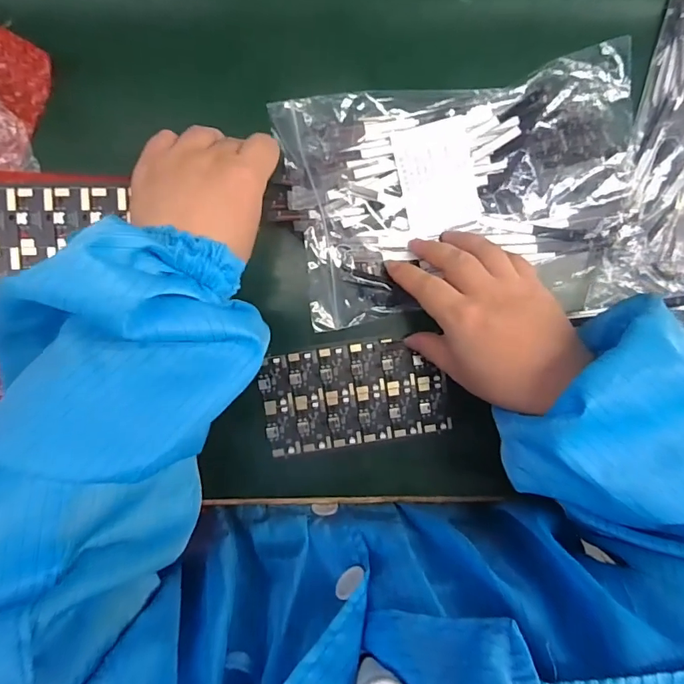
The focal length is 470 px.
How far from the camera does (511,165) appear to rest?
0.317 metres

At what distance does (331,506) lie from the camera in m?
0.355

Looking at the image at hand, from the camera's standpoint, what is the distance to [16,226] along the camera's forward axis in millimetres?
295

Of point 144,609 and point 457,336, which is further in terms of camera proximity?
point 457,336

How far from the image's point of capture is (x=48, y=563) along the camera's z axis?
0.192m

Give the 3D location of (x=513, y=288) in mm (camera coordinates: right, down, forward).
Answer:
(104, -33, 287)

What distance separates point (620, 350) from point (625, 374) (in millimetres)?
12

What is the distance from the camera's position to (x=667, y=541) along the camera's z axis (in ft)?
0.762

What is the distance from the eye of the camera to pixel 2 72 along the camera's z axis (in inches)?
12.37

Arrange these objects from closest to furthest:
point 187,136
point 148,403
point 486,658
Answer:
point 486,658 < point 148,403 < point 187,136

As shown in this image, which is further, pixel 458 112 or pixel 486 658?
pixel 458 112

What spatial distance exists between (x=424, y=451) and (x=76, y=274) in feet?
0.977

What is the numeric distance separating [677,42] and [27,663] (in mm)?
485

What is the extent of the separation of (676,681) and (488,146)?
0.300 m

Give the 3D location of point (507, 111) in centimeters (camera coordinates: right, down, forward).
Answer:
(11.3, -15.7, 32.2)

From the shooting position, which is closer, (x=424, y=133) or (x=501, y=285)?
(x=501, y=285)

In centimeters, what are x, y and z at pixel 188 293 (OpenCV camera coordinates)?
(-7.3, -2.3, 22.4)

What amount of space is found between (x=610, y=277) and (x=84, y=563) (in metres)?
0.356

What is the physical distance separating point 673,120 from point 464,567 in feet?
1.059

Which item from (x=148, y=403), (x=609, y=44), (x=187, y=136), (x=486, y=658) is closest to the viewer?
(x=486, y=658)

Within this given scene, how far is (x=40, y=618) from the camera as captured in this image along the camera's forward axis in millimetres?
173

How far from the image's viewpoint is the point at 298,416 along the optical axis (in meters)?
0.343

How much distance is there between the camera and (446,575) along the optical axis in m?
0.249
